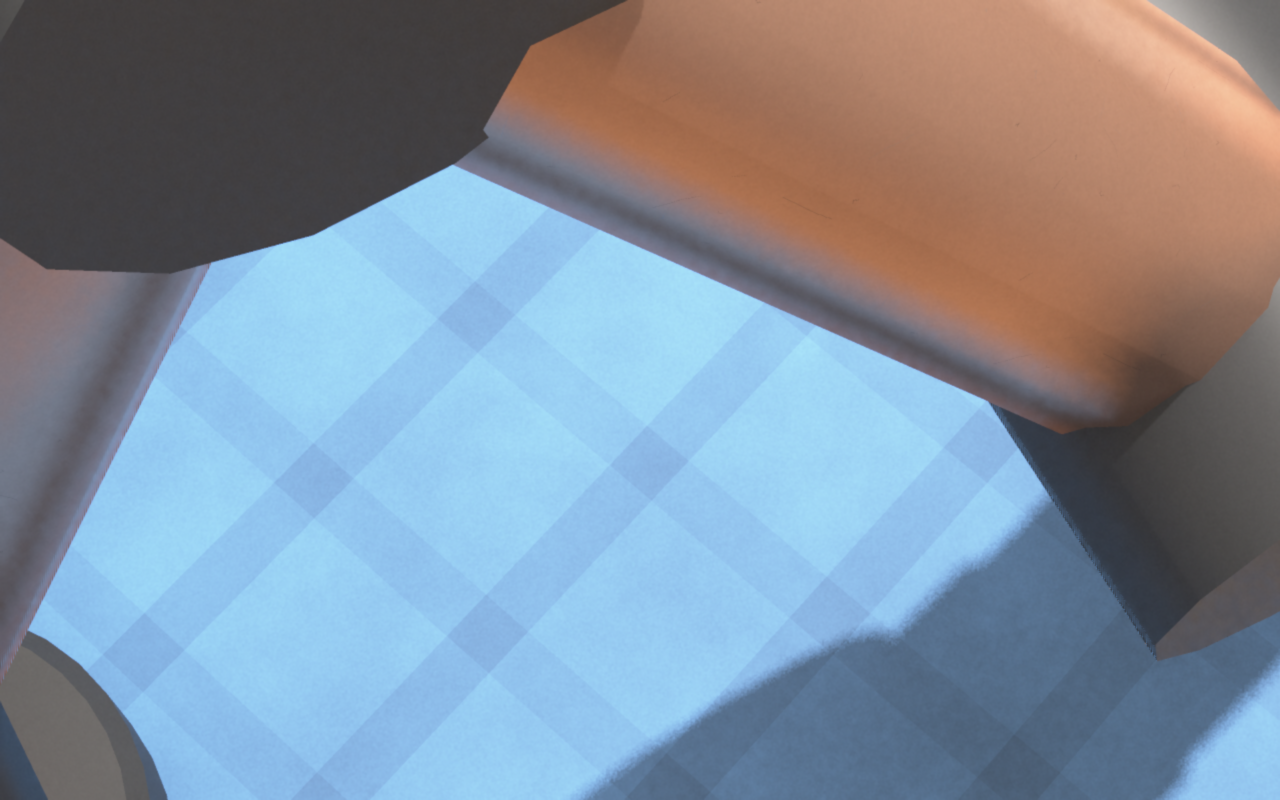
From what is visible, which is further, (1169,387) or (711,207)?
(1169,387)

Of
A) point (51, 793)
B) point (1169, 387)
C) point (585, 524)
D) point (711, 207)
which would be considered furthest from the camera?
point (585, 524)

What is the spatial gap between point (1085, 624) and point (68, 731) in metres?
0.218

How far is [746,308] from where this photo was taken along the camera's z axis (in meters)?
0.588

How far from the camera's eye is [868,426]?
22.74 inches

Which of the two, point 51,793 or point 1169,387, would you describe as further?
point 51,793

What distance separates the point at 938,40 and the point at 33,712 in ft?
0.962

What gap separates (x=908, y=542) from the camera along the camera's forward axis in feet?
1.864

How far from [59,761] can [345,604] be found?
0.249 ft

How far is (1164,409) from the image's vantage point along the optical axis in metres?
0.353

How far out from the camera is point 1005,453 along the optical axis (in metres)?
0.575

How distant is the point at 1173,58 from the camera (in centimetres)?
33.2

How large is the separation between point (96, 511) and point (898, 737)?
18.4 centimetres

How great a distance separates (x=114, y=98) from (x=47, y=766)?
0.311 meters

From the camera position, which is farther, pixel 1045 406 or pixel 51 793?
pixel 51 793

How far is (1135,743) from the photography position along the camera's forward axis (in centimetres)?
55.2

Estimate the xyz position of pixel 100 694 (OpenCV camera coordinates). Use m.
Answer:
(-0.110, 0.060, 0.523)

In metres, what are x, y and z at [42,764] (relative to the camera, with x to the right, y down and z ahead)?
(-0.120, 0.073, 0.515)

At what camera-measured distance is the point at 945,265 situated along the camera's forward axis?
0.313 metres

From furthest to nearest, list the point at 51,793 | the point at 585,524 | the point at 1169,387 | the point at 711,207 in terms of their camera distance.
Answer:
1. the point at 585,524
2. the point at 51,793
3. the point at 1169,387
4. the point at 711,207

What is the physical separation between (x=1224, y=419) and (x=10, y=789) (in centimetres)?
20.5

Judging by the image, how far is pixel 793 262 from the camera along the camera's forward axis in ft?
1.006

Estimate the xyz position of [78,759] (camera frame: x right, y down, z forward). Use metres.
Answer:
(-0.113, 0.072, 0.516)
